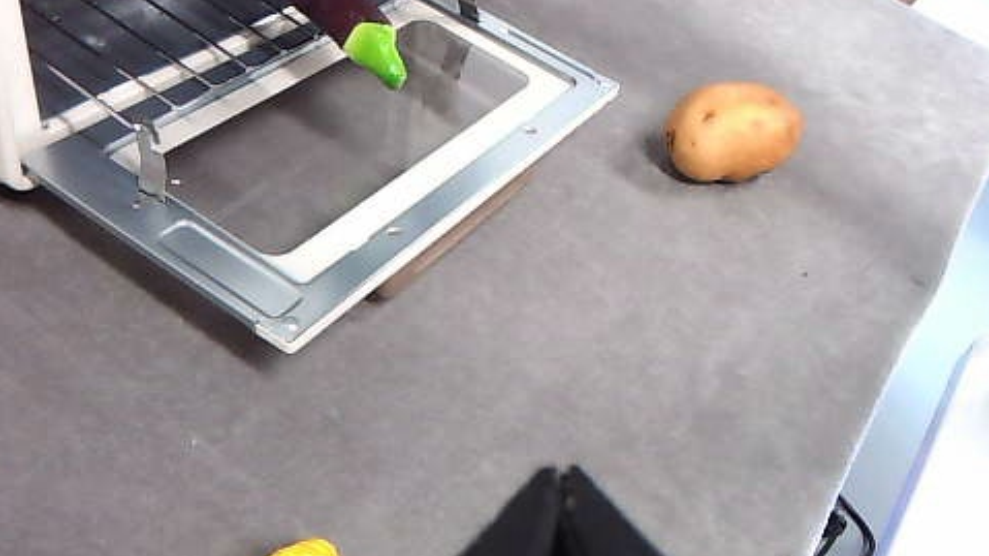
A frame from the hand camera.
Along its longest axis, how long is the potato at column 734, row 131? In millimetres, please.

88 millimetres.

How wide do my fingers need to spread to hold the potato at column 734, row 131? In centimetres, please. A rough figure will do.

6 centimetres.

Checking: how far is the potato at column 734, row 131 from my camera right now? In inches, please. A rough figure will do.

23 inches.

